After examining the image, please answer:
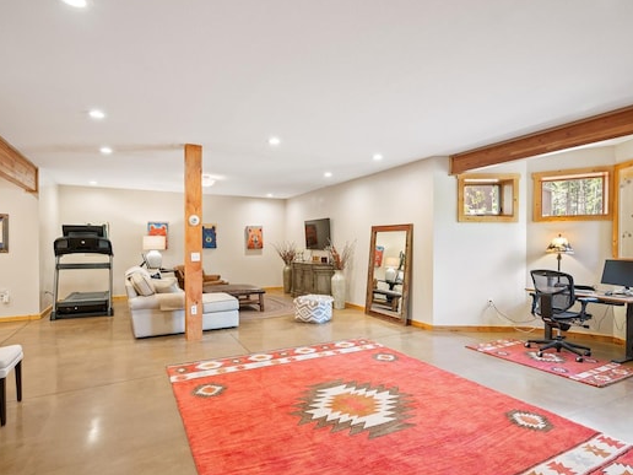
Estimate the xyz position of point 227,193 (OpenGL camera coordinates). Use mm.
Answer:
(-2409, 1184, -9498)

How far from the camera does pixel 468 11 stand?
216cm

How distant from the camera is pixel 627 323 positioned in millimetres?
4306

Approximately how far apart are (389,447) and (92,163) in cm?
629

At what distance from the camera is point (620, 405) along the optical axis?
3056 mm

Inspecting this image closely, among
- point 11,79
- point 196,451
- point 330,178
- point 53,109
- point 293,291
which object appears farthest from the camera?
point 293,291

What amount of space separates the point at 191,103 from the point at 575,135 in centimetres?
425

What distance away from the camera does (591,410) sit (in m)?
2.96

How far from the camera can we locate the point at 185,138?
4.68 meters

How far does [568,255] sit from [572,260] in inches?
3.4

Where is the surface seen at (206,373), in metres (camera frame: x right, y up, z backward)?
(-1.19, -1.47, -3.74)

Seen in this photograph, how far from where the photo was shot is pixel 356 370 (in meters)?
3.85

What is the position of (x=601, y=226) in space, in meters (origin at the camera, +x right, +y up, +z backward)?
(4.12, 0.15, -5.18)

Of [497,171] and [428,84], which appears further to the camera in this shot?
[497,171]

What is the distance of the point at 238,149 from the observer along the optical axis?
5217 millimetres

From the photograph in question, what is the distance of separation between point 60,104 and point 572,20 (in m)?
4.32

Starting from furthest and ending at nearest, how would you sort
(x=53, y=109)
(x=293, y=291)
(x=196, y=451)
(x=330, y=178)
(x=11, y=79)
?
(x=293, y=291) → (x=330, y=178) → (x=53, y=109) → (x=11, y=79) → (x=196, y=451)

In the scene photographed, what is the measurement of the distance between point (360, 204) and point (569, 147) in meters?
3.83

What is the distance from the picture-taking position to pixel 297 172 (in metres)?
6.86

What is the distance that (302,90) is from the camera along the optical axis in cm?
324

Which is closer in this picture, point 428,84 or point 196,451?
point 196,451

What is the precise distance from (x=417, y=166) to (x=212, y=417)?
4876 millimetres

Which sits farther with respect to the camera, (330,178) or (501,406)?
(330,178)
